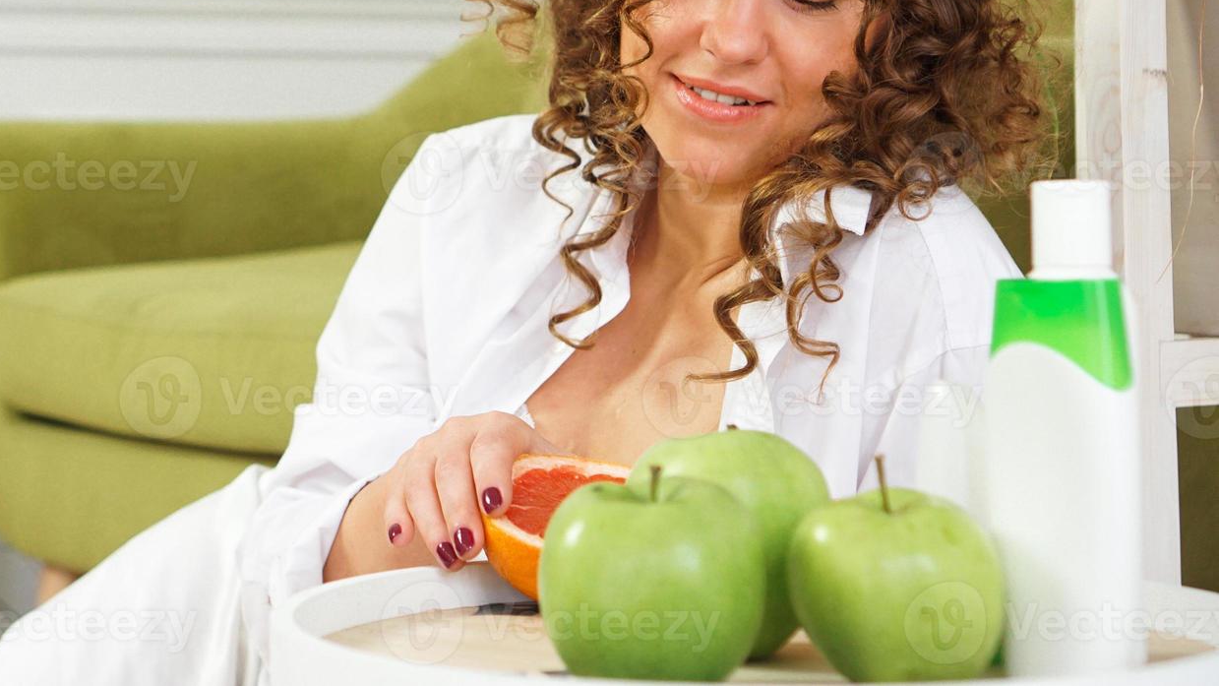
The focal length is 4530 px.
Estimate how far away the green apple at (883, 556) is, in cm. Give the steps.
Opposite edges: (880, 456), (879, 682)
Physical span ≈ 8.1 cm
Span in the image = sqrt((880 - 879)^2 + (682 - 456)^2) = 226 px
Distance = focal length * physical span / span in the image = 4530 * 8.1 / 226 = 162.4 cm
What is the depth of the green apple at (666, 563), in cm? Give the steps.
Opposite edges: (536, 585), (767, 585)
Physical span ≈ 8.3 cm
Span in the image = 767 - 536 = 231 px
Distance = focal length * physical span / span in the image = 4530 * 8.3 / 231 = 162.8 cm
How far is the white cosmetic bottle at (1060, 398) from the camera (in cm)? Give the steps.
Opposite edges: (1054, 180), (1063, 675)
Physical span ≈ 17.9 cm
Span in the image = sqrt((1063 - 1054)^2 + (675 - 180)^2) = 495 px
Distance = focal length * physical span / span in the image = 4530 * 17.9 / 495 = 163.8 cm
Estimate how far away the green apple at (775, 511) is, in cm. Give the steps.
Opposite edges: (652, 445), (780, 649)
Physical span ≈ 8.9 cm
Span in the image = sqrt((780 - 652)^2 + (649 - 445)^2) = 241 px
Distance = focal length * physical span / span in the image = 4530 * 8.9 / 241 = 167.3 cm
